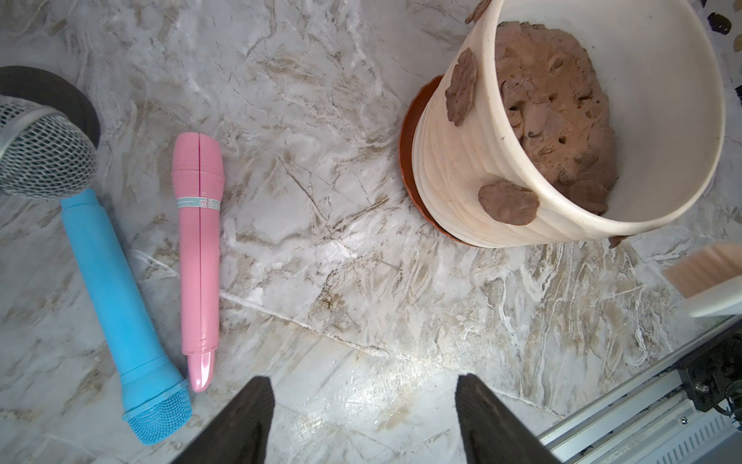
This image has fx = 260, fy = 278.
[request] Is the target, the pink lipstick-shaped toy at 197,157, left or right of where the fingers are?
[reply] left
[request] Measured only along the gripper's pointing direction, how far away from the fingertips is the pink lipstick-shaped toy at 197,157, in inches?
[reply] 7.7 inches
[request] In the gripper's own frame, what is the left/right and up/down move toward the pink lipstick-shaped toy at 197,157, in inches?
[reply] 6.4 inches to the left and 1.7 inches up
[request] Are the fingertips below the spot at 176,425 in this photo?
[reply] no
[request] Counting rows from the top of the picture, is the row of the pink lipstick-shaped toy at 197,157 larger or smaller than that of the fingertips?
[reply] smaller
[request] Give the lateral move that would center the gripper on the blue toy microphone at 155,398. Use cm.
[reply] 18.3 centimeters to the left
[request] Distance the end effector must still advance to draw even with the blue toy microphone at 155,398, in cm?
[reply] 8.1 centimeters
